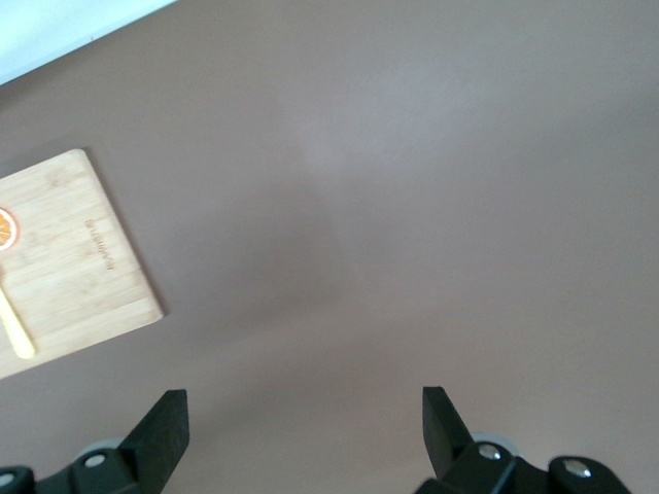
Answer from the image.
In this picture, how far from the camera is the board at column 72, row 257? Approx. 20.0in
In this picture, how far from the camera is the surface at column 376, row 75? Approx. 18.7in
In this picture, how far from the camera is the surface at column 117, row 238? Approx. 19.9in
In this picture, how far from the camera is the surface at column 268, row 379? Approx. 22.1in
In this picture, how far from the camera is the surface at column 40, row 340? Approx. 21.1in
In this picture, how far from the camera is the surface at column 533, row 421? Approx. 22.3in
